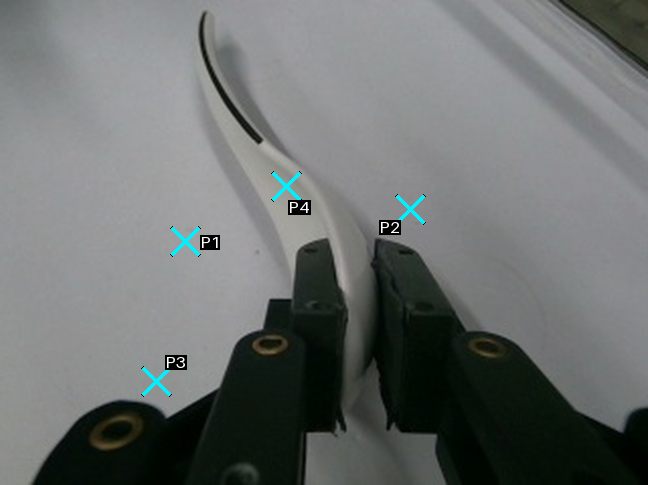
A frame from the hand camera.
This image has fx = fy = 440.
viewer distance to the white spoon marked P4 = 11 centimetres
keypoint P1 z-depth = 13 centimetres
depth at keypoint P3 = 12 centimetres
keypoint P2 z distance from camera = 13 centimetres
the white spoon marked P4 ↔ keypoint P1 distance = 4 centimetres
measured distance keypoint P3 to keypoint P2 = 8 centimetres
